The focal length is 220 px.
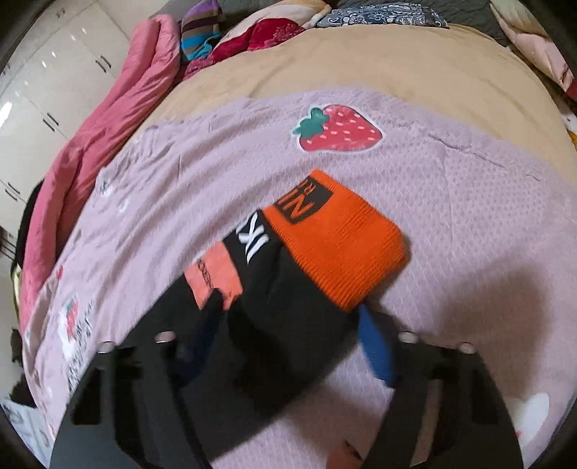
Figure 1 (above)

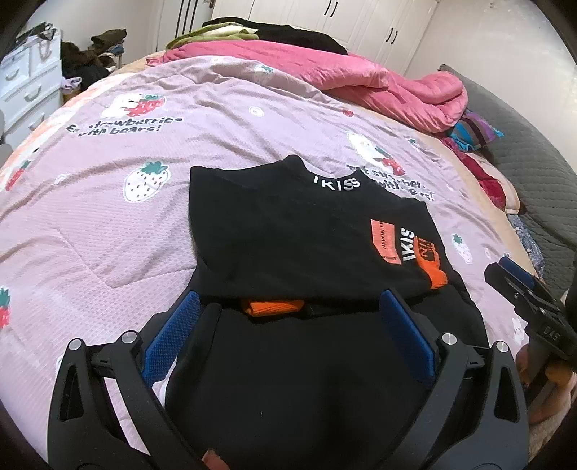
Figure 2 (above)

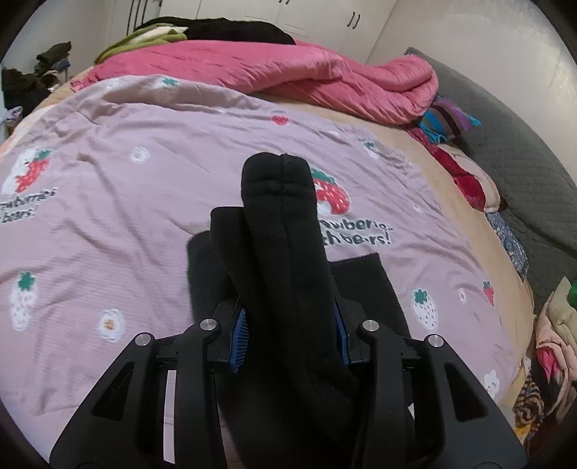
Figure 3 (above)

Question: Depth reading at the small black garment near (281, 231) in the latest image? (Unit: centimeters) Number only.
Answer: 8.8

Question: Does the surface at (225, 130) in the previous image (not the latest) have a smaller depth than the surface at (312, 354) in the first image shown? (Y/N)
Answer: N

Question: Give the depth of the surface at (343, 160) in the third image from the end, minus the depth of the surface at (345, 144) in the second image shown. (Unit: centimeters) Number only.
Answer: -32.5

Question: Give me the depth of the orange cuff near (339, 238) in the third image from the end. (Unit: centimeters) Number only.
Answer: 10.5

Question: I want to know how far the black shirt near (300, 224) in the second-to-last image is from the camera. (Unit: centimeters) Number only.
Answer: 25.9

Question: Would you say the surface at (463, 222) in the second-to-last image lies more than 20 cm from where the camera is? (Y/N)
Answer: Y

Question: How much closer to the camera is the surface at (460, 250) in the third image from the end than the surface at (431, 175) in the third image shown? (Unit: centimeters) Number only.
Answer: 63.6

